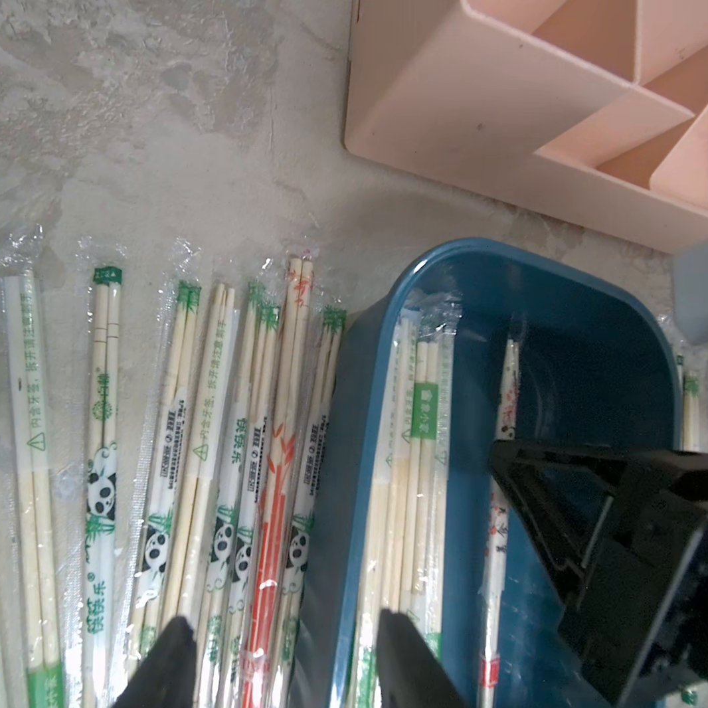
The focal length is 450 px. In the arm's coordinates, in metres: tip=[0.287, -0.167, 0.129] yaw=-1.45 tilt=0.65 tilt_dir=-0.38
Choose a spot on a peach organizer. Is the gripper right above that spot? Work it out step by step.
Peach organizer: at (663, 123)
Going straight down, the gripper lands at: (209, 531)
Error right in the picture ≈ 0.214 m
Error up in the picture ≈ 0.185 m
Picture right, in the arm's axes = (cos(yaw), sin(yaw)) = (cos(-1.45), sin(-1.45)) = (0.121, -0.993)
Picture up, in the arm's axes = (-sin(yaw), cos(yaw)) = (0.993, 0.121)
Move = error right × picture right + error up × picture up = 0.214 × (0.121, -0.993) + 0.185 × (0.993, 0.121) = (0.210, -0.190) m
Target = tip + move = (0.287, -0.167) + (0.210, -0.190) = (0.497, -0.357) m
Length of the move = √(0.210² + (-0.190)²) = 0.283 m
Lined up (within 0.02 m)? 0.283 ≥ 0.02, so no
